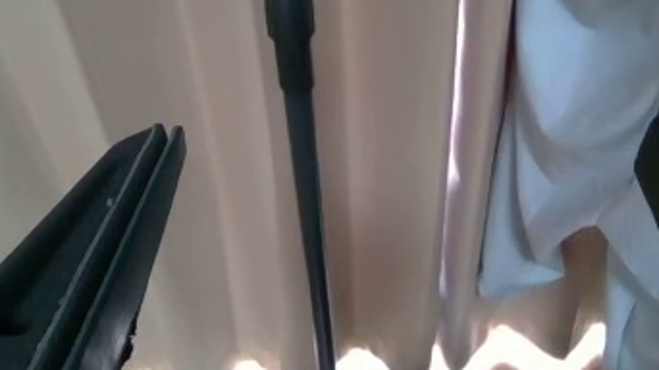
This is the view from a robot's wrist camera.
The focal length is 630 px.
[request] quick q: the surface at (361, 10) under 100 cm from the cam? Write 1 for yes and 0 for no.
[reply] 1
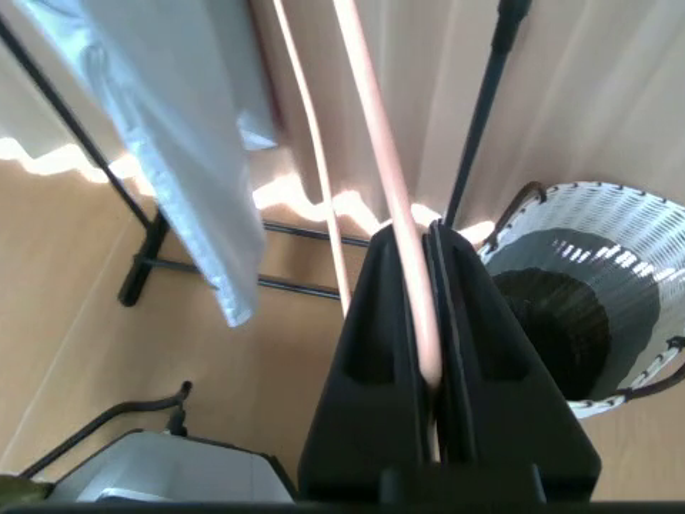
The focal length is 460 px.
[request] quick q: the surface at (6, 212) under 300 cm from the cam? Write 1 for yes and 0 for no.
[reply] 1
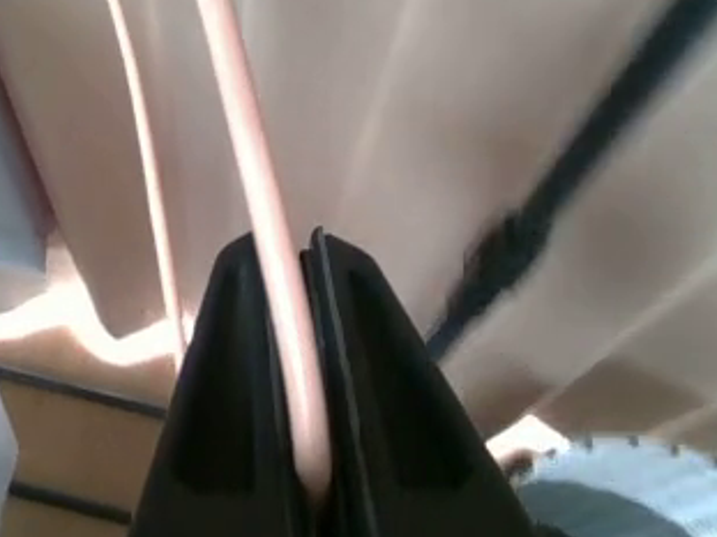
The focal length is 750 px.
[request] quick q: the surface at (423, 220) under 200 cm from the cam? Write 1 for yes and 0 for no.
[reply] 1
